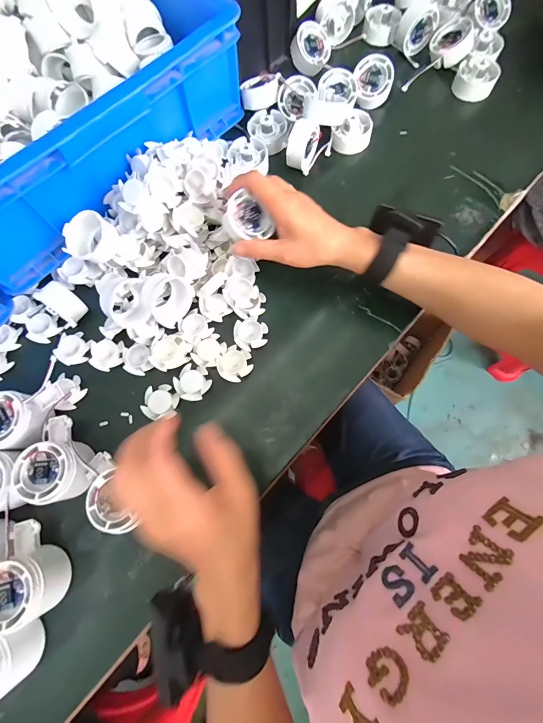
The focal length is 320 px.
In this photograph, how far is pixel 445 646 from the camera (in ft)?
0.548

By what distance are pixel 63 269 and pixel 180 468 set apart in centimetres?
32.2

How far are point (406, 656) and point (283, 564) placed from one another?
323 mm

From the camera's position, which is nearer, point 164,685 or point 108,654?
point 164,685

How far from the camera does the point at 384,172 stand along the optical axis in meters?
0.442

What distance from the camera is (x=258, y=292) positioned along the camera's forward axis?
1.257 feet

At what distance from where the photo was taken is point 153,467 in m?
0.212

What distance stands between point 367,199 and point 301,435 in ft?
1.087

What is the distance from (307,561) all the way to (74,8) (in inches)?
28.03

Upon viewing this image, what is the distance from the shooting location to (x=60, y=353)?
0.376 meters

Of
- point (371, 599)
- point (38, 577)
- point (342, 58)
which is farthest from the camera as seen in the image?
point (342, 58)

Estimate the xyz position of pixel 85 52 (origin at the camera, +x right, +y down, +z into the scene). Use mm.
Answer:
(-205, -341, 349)

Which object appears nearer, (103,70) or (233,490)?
(233,490)

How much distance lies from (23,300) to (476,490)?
520 millimetres

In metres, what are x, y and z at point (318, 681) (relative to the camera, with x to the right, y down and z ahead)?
(0.030, 0.205, 0.203)

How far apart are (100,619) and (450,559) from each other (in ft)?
1.085

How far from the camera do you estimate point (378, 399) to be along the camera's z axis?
1.787 ft

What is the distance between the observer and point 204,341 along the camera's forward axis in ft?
1.232

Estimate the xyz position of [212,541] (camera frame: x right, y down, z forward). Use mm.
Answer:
(-41, 126, 221)

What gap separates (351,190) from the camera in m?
0.435

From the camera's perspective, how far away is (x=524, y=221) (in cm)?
65.6

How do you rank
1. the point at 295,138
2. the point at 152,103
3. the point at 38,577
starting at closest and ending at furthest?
1. the point at 38,577
2. the point at 152,103
3. the point at 295,138

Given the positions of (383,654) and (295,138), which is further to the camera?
(295,138)
